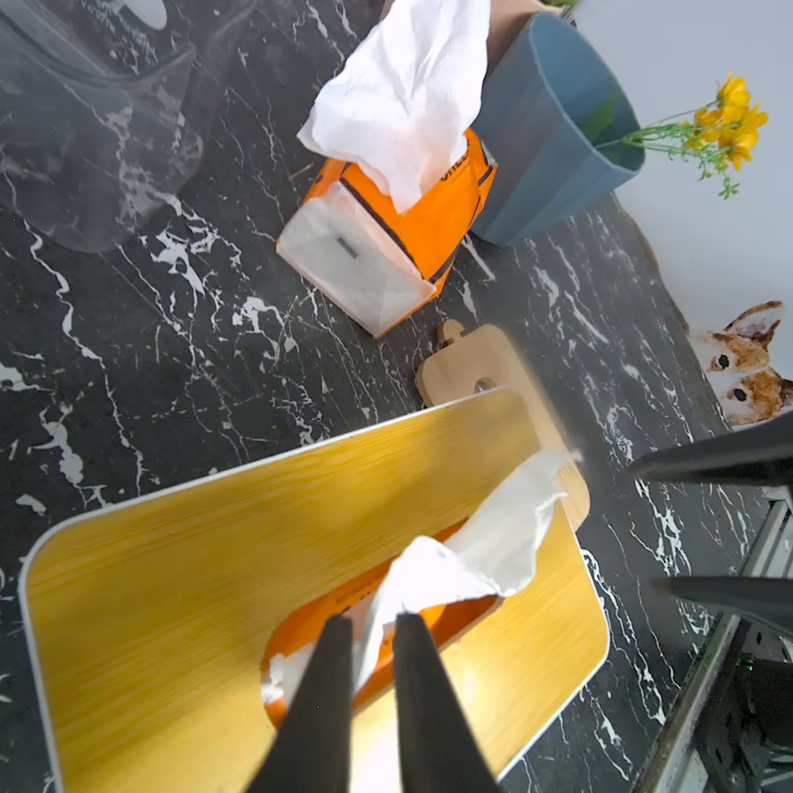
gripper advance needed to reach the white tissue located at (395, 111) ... 0.242m
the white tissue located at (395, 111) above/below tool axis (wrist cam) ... up: 0.107m
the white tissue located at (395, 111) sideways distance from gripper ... right: 0.010m
